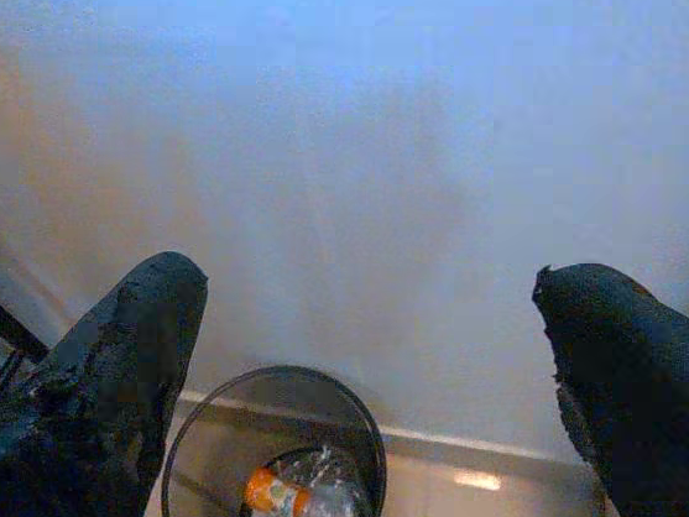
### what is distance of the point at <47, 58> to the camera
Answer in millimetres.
347 millimetres

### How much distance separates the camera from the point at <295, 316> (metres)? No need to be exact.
0.55 metres

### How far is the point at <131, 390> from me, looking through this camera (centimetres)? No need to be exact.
7 centimetres

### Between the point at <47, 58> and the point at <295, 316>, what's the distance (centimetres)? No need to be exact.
33 centimetres

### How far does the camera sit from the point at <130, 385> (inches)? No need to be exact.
3 inches

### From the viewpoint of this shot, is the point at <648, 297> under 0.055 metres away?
No

